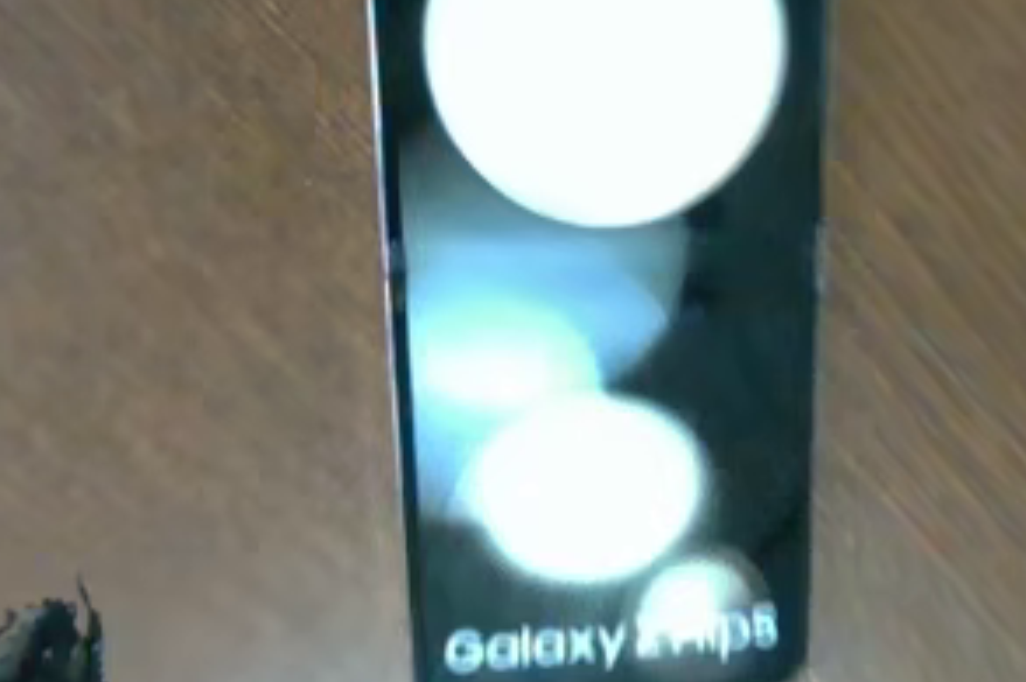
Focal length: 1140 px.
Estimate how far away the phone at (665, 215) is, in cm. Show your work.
Real size ≈ 7.2 cm
Edge pixels: (383, 215), (821, 215)
Size in the image = 821 − 383 = 438 px
Distance = focal length × real size ÷ size in the image = 1140 × 7.2 ÷ 438 = 18.7 cm
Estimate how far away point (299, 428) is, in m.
0.194
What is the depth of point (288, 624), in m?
0.202
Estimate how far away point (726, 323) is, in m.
0.195
